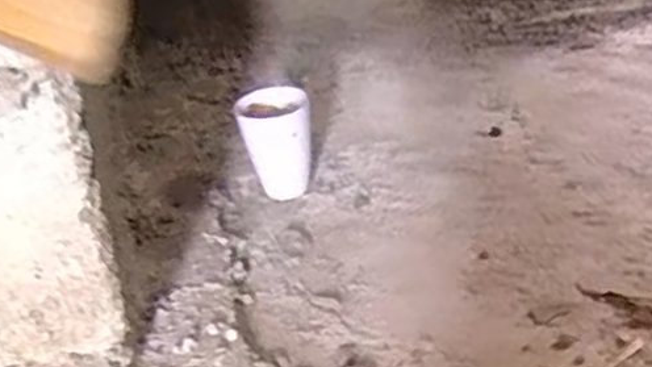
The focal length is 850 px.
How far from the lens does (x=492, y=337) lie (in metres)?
0.684

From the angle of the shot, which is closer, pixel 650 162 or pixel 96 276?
pixel 96 276

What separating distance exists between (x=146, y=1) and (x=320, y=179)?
313 mm

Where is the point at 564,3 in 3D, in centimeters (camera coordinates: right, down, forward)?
(35.4, -26.6, 127.9)

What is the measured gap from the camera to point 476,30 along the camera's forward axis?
48.96 inches

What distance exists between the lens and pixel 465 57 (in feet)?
3.954

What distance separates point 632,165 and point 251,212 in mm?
407

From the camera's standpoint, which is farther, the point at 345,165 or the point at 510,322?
the point at 345,165

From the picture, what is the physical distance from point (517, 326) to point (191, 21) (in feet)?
2.057

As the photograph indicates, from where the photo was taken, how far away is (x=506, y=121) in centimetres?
101.6

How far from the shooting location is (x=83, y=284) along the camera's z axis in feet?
1.872

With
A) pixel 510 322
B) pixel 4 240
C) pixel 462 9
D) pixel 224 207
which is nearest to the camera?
pixel 4 240

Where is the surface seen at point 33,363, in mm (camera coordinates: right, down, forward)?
(-203, 125, 588)

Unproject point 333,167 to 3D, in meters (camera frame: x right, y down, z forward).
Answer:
(0.008, -0.017, 0.959)

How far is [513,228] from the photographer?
2.671 ft

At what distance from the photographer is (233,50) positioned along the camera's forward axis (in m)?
1.183

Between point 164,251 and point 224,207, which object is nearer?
point 164,251

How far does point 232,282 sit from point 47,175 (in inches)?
9.73

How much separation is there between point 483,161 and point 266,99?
9.71 inches

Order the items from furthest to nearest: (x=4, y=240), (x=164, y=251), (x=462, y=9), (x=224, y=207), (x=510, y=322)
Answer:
(x=462, y=9)
(x=224, y=207)
(x=164, y=251)
(x=510, y=322)
(x=4, y=240)

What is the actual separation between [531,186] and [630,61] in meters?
0.380

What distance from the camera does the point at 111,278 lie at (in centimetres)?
57.6

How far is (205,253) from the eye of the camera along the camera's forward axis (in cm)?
78.2
